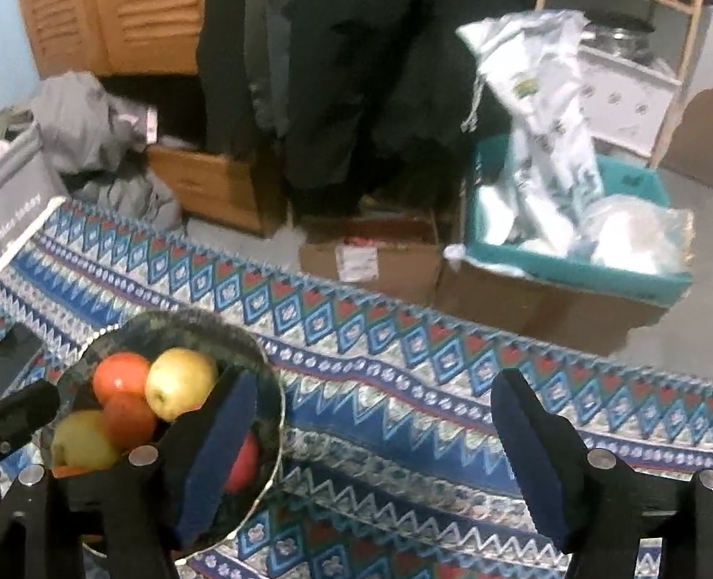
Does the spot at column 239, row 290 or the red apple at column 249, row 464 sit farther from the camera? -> the spot at column 239, row 290
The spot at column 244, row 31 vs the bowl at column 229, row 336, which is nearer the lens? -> the bowl at column 229, row 336
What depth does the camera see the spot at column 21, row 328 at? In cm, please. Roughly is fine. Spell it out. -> forty centimetres
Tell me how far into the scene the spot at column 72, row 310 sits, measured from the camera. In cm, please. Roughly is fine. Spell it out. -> forty-three centimetres
